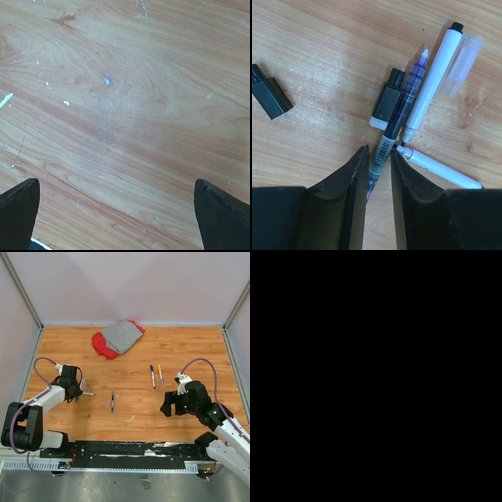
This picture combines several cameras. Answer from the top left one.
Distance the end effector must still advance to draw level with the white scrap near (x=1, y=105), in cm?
13.2 centimetres
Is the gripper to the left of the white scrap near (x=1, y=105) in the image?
no
